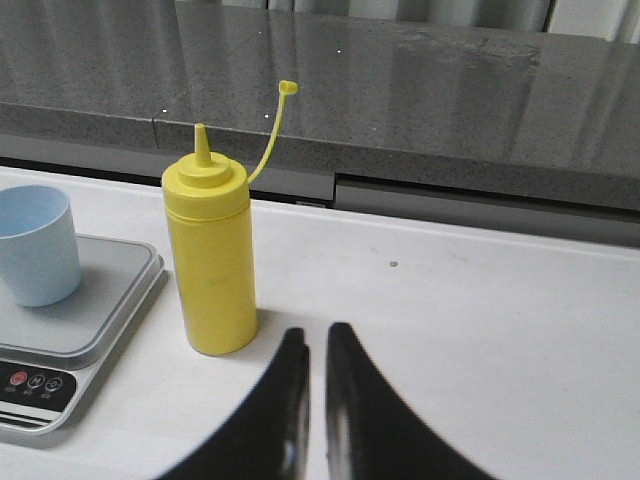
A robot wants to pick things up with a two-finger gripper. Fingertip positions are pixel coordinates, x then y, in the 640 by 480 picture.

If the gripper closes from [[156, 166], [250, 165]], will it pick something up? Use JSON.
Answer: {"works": true}

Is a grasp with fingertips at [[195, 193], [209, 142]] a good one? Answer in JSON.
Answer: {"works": true}

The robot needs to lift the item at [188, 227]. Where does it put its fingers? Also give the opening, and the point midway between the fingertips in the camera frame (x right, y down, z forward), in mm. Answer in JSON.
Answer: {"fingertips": [[160, 172], [246, 167]], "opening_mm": 58, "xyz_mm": [-78, -41, 343]}

